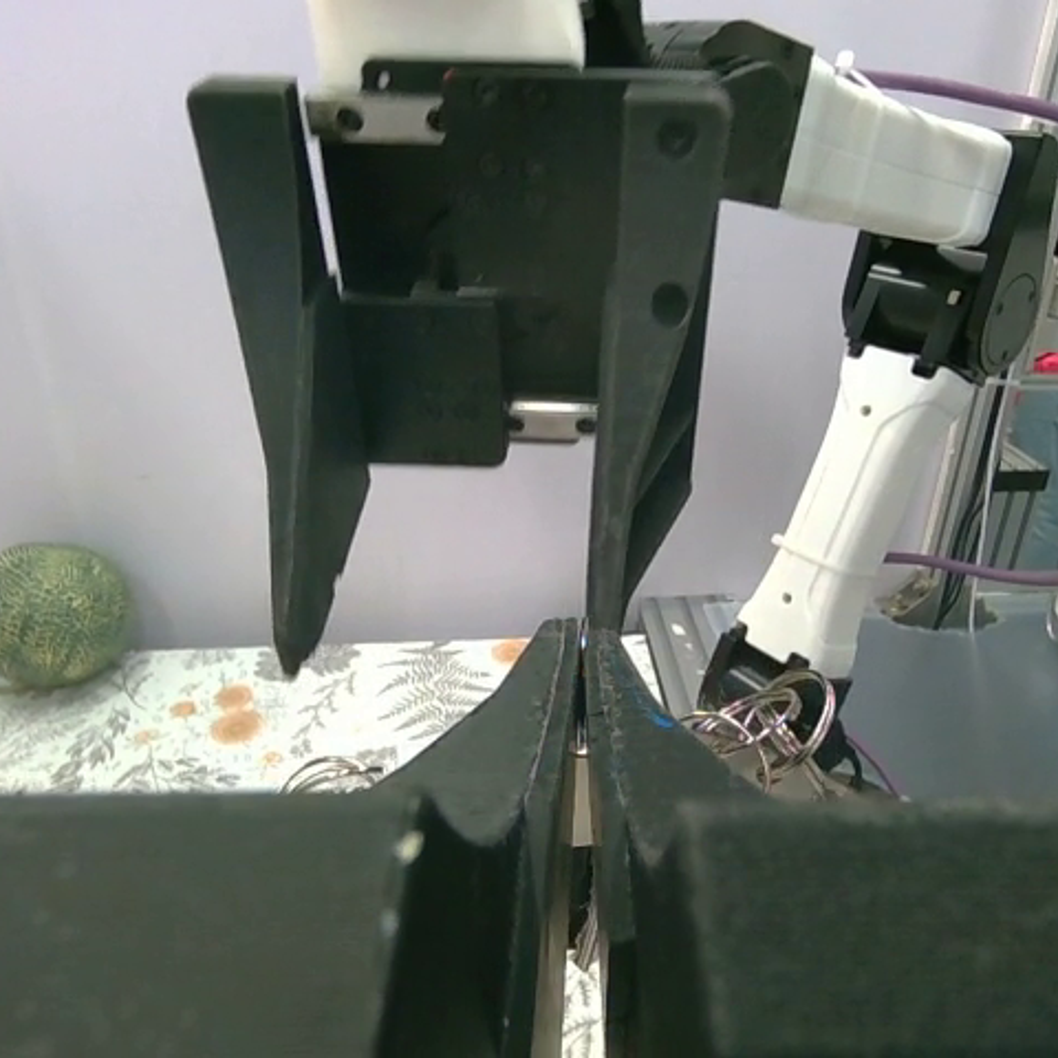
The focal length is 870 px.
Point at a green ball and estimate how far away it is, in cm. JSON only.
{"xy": [49, 607], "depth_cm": 66.2}
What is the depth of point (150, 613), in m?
0.797
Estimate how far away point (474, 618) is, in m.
0.841
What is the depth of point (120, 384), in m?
0.703
